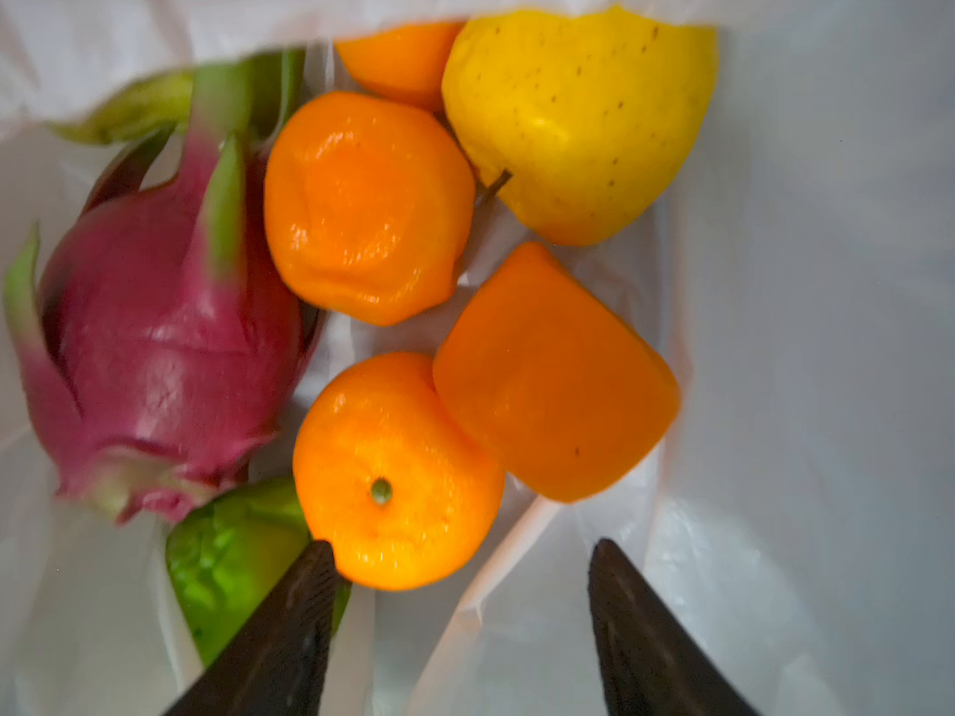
A gripper heading camera-right to come level with the dragon fruit at <163, 340> halts here. Which error is this, stopped short or overshot? -> overshot
Does moving the dragon fruit at <163, 340> a short way to the left in the image take it farther from the yellow fruit at <574, 99>? -> yes
